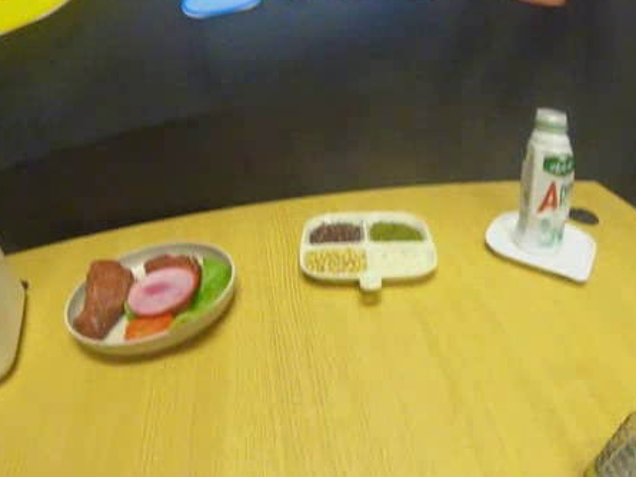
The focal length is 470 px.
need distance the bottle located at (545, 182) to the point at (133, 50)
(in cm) 57.3 cm
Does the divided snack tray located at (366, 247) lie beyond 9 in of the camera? yes
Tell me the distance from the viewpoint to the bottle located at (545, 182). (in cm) 50.7 cm
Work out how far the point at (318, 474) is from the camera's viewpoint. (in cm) 29.0 cm
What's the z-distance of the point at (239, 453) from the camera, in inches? 12.3 in
